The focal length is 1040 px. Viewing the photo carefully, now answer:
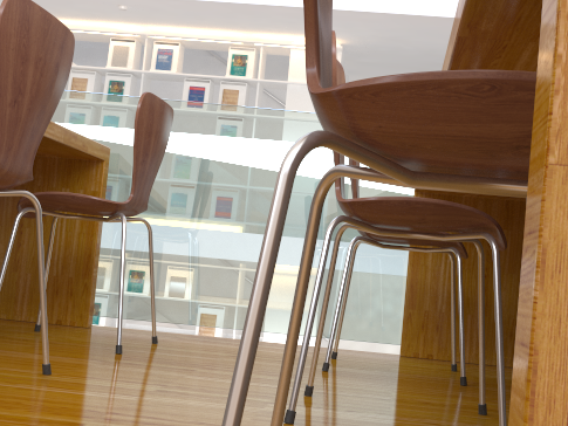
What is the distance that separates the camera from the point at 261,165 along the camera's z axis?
141 inches

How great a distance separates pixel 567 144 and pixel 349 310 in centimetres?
319

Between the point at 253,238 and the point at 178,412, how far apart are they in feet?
5.93

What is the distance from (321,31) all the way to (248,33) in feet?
28.5

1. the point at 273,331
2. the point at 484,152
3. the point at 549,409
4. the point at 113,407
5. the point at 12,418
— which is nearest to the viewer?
the point at 549,409

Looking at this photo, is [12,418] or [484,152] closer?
[484,152]

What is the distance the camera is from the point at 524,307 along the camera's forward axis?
40 centimetres

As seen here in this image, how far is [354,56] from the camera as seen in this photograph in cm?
1001

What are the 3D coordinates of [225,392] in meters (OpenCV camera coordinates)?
(-0.12, 0.36, 2.10)

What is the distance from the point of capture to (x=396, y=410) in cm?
207

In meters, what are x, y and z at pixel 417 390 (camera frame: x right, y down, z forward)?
(0.32, 0.42, 2.48)

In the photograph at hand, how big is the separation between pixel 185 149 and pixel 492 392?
1.47 m

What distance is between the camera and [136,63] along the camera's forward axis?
9779mm

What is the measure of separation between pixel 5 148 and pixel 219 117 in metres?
1.75

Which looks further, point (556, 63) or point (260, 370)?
point (260, 370)

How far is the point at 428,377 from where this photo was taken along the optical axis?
2.83m

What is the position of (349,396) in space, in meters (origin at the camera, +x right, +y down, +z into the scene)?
(0.14, 0.39, 2.23)

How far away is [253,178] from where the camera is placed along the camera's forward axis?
357 centimetres

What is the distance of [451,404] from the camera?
7.41 feet

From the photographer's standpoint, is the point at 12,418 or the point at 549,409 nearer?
the point at 549,409

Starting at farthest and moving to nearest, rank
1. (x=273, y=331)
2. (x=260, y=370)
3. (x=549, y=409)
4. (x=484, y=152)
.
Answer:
(x=273, y=331) > (x=260, y=370) > (x=484, y=152) > (x=549, y=409)

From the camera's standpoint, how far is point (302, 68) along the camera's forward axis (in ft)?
31.1

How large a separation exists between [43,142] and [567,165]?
9.08 ft
